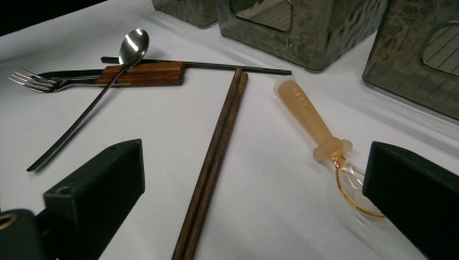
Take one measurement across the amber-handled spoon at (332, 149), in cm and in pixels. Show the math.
Real size ~ 12.6 cm
Opposite edges: (280, 80), (383, 217)
Size in the image = sqrt((383 - 280)**2 + (217 - 80)**2) = 171 px
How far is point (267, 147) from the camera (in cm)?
17.2
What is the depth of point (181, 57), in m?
0.281
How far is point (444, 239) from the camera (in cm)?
6.3
